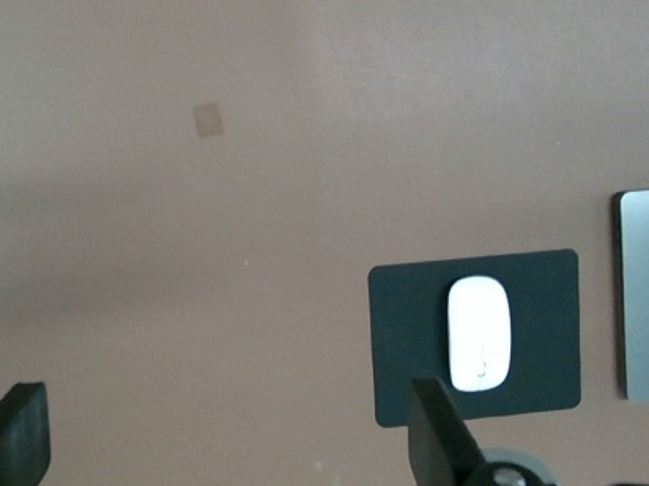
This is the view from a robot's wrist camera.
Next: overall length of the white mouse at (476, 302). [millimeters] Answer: ~114 mm
